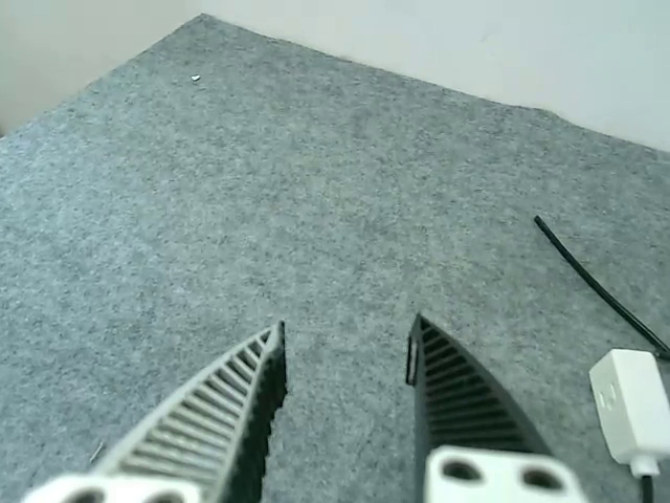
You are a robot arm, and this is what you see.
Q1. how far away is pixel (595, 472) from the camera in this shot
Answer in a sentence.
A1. Pixel (595, 472) sits 226 millimeters from the camera.

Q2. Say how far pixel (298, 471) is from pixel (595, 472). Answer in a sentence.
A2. Pixel (298, 471) and pixel (595, 472) sit about 142 millimeters from each other.

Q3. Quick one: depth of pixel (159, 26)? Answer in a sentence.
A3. Pixel (159, 26) is at a depth of 569 millimeters.

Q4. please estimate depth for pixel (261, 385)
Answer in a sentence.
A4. In this image, the depth of pixel (261, 385) is roughly 101 millimeters.

